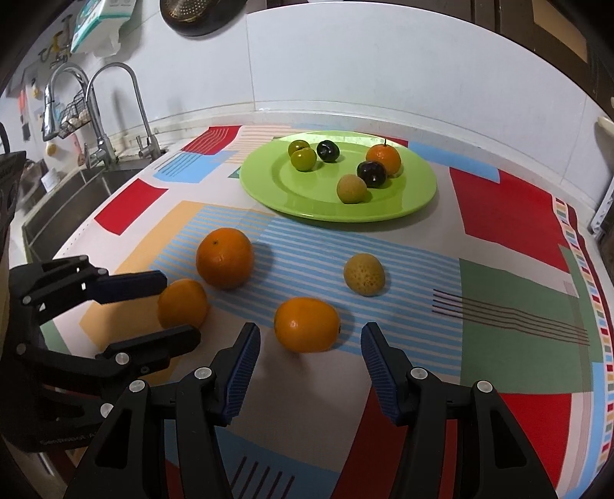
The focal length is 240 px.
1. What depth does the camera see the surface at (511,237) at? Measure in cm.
19.0 centimetres
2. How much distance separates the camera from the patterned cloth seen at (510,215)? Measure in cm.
21.5 centimetres
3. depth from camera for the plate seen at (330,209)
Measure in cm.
19.2 centimetres
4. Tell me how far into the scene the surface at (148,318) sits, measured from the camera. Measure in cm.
14.3 centimetres
